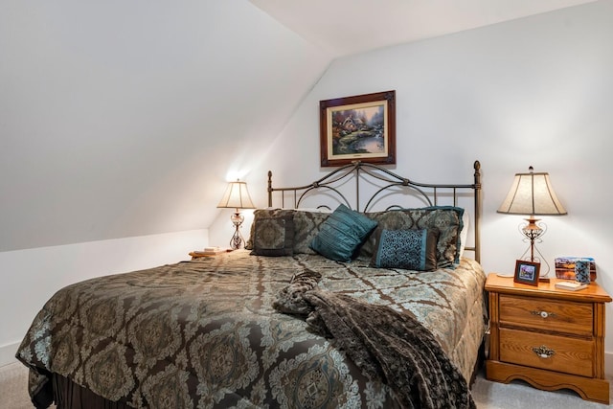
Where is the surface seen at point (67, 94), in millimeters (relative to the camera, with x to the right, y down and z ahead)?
(-1333, -614, 2172)

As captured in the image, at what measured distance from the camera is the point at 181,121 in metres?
2.92

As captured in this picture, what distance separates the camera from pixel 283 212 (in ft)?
10.7

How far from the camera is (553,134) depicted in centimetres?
273

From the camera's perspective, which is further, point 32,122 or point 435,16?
point 435,16

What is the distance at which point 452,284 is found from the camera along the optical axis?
207cm

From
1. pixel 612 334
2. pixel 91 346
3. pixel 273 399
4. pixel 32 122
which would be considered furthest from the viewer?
pixel 612 334

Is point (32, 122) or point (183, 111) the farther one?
point (183, 111)

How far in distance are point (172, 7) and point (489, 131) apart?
2.33 meters

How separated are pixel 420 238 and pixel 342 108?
1.55 meters

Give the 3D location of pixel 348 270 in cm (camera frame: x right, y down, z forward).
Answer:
(26, 41, 244)

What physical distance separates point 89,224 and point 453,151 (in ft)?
9.72

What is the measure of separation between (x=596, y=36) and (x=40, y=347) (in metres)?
3.82

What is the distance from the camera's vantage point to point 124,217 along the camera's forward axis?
3342mm

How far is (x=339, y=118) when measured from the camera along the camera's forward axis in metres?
3.55

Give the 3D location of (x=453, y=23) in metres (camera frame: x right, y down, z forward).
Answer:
(1.08, -1.33, 2.87)

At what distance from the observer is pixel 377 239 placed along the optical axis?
266 centimetres

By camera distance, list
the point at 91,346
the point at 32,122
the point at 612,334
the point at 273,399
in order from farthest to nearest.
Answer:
the point at 612,334
the point at 32,122
the point at 91,346
the point at 273,399

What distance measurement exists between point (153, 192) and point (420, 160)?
2260mm

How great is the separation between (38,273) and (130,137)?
52.3 inches

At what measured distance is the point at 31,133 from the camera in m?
2.21

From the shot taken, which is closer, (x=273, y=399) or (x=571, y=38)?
(x=273, y=399)

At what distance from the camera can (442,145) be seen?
10.2ft
